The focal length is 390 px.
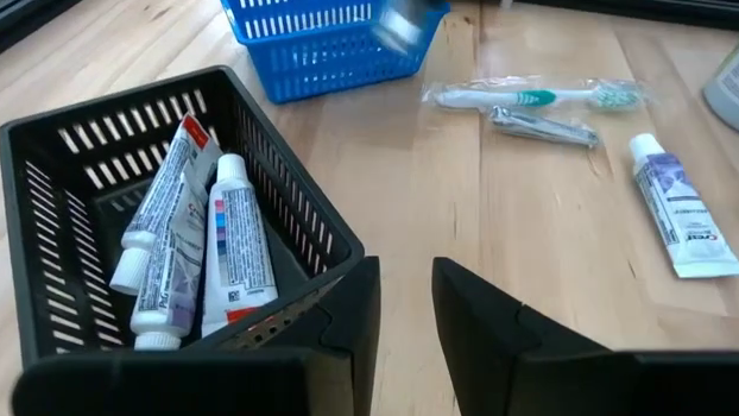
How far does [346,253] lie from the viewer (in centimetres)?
15.5

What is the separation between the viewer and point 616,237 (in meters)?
0.226

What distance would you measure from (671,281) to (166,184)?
10.92 inches

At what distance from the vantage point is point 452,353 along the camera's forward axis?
87 millimetres

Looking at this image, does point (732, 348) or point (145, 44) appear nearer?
point (732, 348)

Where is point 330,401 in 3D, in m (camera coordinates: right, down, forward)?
(-0.005, 0.024, 0.046)

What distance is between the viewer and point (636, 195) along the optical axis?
249 millimetres

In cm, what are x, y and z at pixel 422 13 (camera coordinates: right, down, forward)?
(3.8, -14.0, 27.6)

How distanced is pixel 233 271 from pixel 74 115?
0.373 feet

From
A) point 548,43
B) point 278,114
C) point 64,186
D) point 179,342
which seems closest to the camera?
point 179,342

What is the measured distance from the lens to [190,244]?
191 mm

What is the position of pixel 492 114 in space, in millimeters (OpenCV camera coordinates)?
(91, -69, 284)

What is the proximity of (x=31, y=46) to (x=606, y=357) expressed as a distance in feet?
1.445

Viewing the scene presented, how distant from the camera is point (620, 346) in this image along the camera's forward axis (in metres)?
0.185

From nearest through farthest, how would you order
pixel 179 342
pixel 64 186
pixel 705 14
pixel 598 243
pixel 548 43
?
pixel 179 342, pixel 64 186, pixel 598 243, pixel 548 43, pixel 705 14

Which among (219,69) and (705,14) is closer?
(219,69)

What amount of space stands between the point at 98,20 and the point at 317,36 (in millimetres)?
243

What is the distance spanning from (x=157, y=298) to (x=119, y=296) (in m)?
0.034

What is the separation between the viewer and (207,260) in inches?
7.59

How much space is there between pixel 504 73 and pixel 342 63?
0.146m

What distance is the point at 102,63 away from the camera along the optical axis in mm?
311

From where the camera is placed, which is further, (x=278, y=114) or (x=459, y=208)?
(x=278, y=114)

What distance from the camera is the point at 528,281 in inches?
8.07
